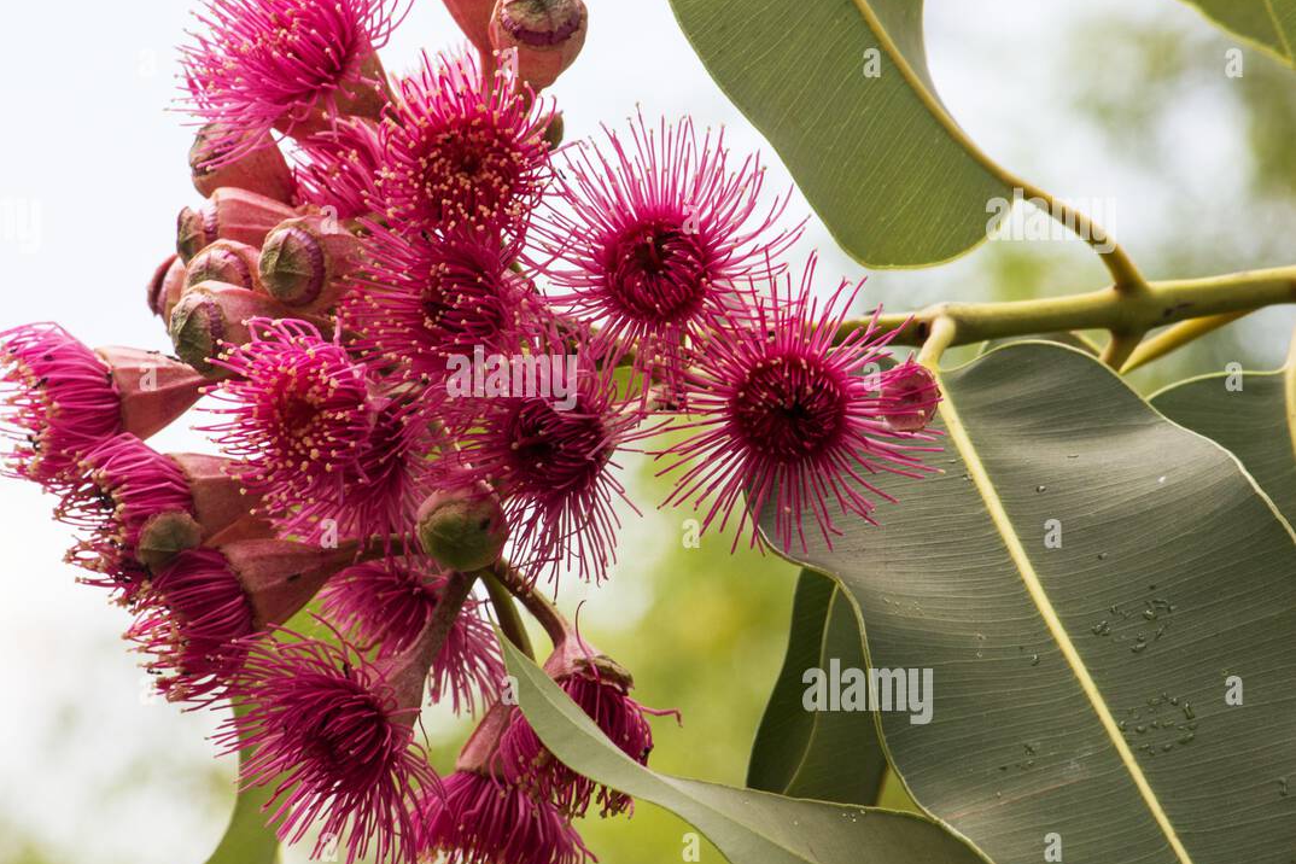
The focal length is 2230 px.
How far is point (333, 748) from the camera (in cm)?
32.6
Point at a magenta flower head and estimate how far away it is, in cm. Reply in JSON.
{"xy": [793, 418], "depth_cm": 31.3}
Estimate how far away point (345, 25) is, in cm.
33.6
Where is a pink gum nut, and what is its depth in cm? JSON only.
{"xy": [424, 647], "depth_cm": 32.7}
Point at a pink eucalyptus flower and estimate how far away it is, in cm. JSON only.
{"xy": [344, 735], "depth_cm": 32.5}
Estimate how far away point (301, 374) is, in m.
0.312
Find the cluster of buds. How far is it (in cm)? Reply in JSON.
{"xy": [431, 398], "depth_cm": 31.0}
